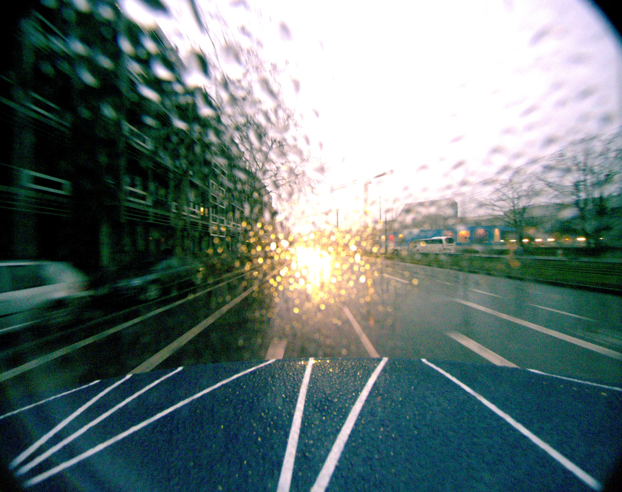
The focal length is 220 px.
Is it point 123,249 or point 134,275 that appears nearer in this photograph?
point 134,275

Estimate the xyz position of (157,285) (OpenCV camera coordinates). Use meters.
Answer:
(-5.02, 1.19, 7.10)

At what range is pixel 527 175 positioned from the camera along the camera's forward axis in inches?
1306

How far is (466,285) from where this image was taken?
1308 centimetres

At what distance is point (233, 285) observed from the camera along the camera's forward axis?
33.3ft

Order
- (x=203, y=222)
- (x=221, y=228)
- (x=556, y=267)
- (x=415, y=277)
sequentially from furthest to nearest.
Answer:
1. (x=221, y=228)
2. (x=203, y=222)
3. (x=556, y=267)
4. (x=415, y=277)

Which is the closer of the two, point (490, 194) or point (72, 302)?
point (72, 302)

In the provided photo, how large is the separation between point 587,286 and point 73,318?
47.1 ft

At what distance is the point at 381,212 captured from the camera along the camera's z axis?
89.9 feet

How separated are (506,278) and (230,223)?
113ft

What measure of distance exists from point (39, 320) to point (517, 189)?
170 ft

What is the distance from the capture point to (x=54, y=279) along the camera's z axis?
14.3ft

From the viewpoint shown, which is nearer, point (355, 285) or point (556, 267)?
point (355, 285)

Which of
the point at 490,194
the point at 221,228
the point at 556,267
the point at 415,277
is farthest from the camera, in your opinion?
the point at 490,194

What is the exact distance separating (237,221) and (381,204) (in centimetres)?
2242

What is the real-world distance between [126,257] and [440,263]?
23.5m

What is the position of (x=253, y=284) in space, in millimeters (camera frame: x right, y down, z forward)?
(-2790, 1713, 10391)

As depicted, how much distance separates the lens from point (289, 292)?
826 cm

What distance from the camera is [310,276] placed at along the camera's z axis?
1240cm

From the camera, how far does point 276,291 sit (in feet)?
28.4

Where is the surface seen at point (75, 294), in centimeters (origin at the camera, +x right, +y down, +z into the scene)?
(-507, 99, 468)

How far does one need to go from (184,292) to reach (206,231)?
676 inches

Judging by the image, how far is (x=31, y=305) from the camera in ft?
12.8
